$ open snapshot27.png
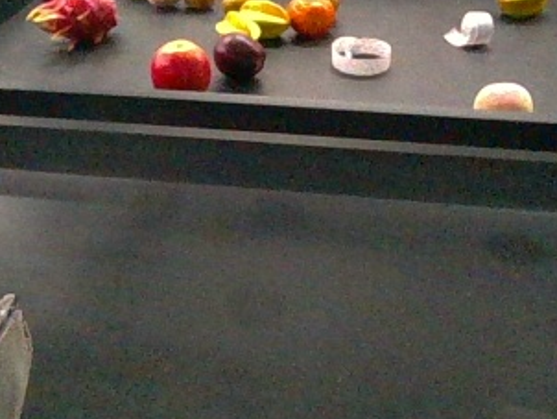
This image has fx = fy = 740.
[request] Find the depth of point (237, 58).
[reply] 45.0 inches
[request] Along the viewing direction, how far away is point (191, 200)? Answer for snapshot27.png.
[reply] 35.4 inches
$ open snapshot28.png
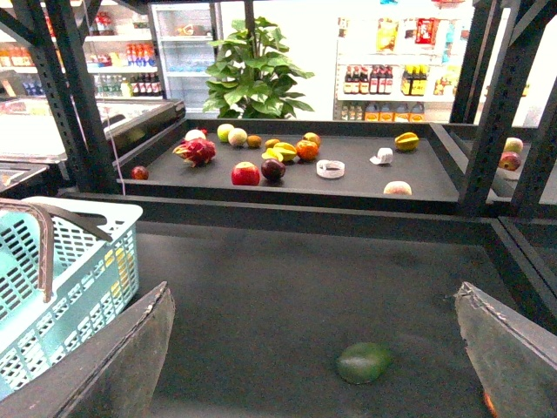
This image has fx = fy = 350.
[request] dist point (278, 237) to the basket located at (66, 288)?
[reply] 20.6 inches
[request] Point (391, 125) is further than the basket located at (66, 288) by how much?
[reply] 40.5 inches
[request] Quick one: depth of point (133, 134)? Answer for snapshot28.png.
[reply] 50.6 inches
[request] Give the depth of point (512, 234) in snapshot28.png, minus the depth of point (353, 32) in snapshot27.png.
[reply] -22.0 inches
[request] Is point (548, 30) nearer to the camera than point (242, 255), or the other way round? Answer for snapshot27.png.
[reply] point (242, 255)
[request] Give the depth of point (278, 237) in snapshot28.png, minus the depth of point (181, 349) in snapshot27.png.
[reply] 7.9 inches
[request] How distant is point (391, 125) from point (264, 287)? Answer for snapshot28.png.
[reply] 41.7 inches
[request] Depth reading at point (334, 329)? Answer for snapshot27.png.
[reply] 28.4 inches
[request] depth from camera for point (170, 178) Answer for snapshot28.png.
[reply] 47.8 inches
